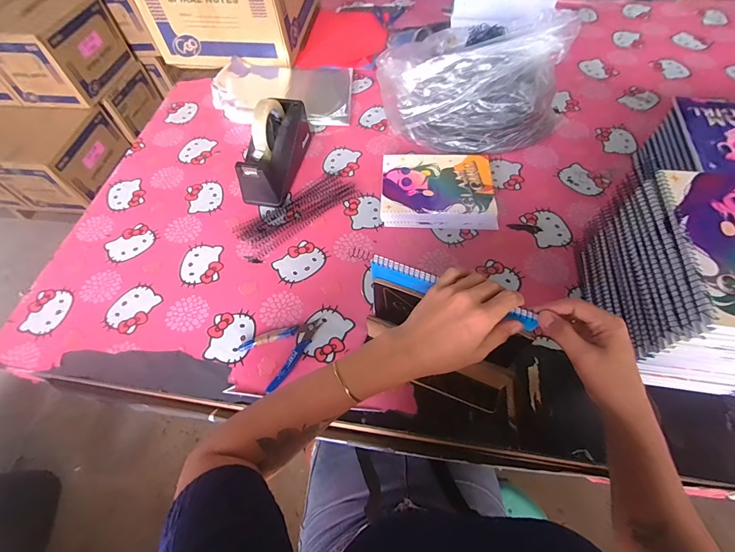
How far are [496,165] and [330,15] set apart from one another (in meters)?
0.730

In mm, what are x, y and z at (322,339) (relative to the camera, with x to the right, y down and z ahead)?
(-68, 95, 537)

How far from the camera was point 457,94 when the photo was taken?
2.113 feet

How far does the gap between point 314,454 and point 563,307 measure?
0.608 metres

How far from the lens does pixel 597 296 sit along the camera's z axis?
51.1cm

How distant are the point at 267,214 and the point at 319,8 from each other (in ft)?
2.525

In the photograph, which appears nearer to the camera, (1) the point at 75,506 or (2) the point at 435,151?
(2) the point at 435,151

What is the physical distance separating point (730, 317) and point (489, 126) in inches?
18.78

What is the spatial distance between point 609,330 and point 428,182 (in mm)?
396

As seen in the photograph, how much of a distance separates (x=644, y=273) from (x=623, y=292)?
0.045 meters

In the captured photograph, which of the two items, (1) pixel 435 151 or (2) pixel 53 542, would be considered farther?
(2) pixel 53 542

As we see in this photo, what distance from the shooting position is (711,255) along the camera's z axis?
356mm

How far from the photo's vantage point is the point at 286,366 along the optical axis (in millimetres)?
509

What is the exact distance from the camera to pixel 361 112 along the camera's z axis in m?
0.813

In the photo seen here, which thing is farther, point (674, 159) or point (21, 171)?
point (21, 171)

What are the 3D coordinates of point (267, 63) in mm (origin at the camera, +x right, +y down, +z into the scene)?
(-253, -536, 902)

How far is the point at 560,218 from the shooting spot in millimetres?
636

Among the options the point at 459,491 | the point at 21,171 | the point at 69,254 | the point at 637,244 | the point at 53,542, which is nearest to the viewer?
the point at 637,244

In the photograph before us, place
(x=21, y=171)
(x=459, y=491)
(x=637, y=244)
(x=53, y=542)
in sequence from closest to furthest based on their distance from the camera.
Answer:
(x=637, y=244) → (x=459, y=491) → (x=53, y=542) → (x=21, y=171)

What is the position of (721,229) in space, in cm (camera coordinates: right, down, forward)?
(37.3, -4.9, 37.7)

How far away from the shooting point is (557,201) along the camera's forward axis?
65.8 centimetres

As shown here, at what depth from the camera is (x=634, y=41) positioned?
91.3 cm

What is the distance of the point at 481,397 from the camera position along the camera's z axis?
1.590 ft
